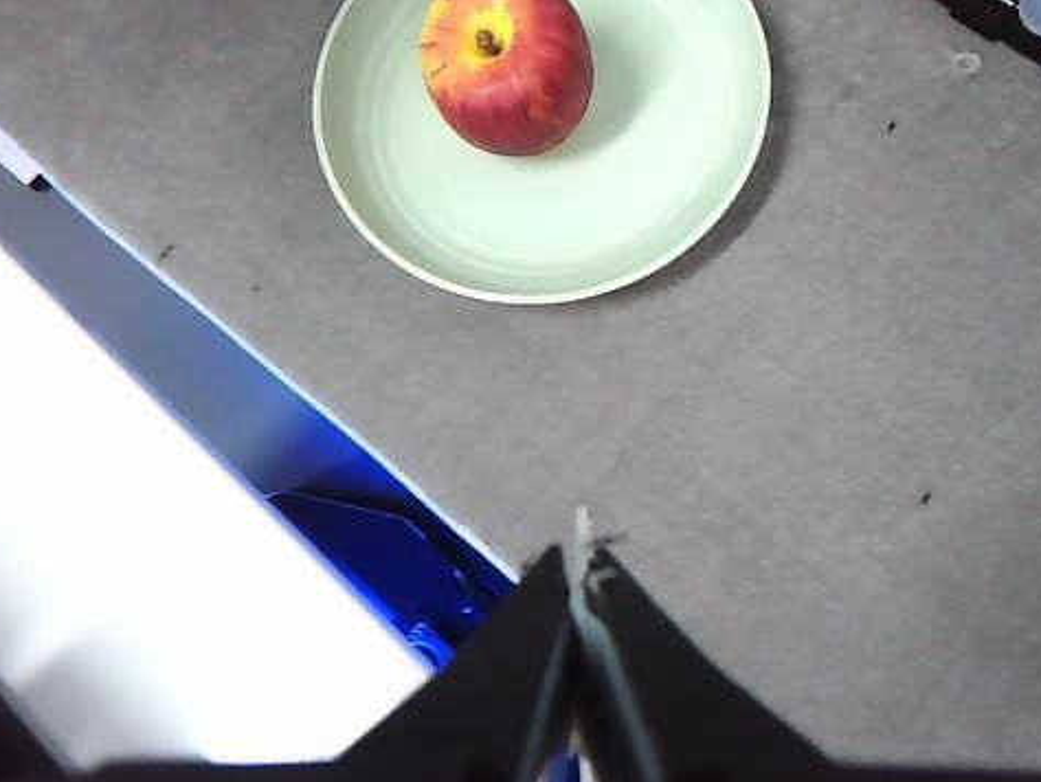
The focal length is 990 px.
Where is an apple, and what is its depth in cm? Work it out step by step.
Location: (506, 53)
Opposite edges: (420, 61), (591, 61)
Span in pixels = 591 - 420 = 171 px
True span ≈ 6.8 cm
Distance from the camera = focal length · true span / span in pixels = 990 · 6.8 / 171 = 39.4 cm
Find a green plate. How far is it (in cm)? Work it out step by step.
Location: (574, 220)
Opposite edges: (315, 96), (769, 96)
Span in pixels = 769 - 315 = 454 px
True span ≈ 19.8 cm
Distance from the camera = focal length · true span / span in pixels = 990 · 19.8 / 454 = 43.2 cm
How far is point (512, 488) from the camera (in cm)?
41.1
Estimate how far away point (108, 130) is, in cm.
46.4
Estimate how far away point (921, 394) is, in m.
0.408
